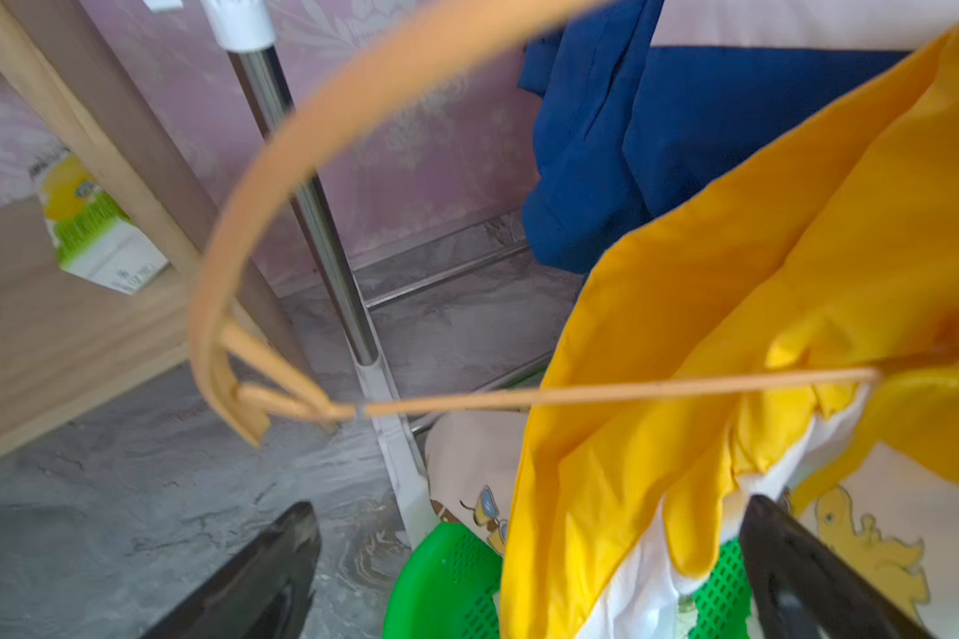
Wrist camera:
**how far in front of the tool tip is the small carton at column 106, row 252, along the approach
Reply in plain English.**
The forward distance from the fingertips along the approach axis to the small carton is 7 in.

**Where does the small carton sit laterally compared with the fingertips? Reply in plain English.**
Taken left-right from the claw, the small carton is located 10 in to the left.

